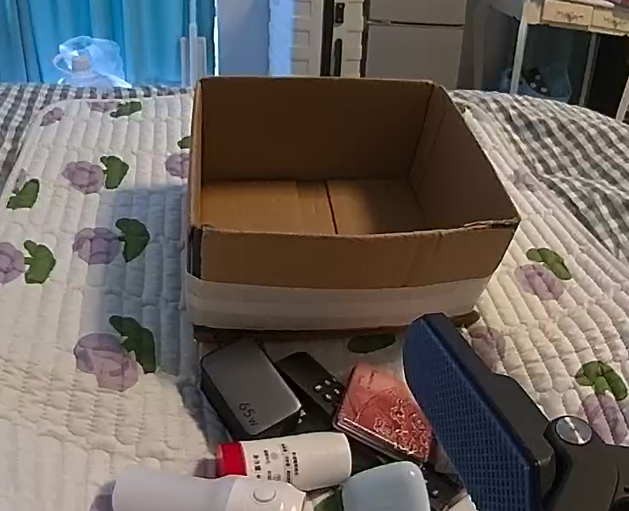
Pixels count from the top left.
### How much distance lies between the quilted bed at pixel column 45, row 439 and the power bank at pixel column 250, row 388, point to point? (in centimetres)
12.8 centimetres

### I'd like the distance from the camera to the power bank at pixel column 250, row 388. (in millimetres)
331 millimetres

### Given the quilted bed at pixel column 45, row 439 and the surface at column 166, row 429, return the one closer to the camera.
The quilted bed at pixel column 45, row 439

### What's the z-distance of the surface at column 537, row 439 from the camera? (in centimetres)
8.0 centimetres

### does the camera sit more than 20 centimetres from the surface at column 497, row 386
Nope

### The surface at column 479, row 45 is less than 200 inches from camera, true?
Yep

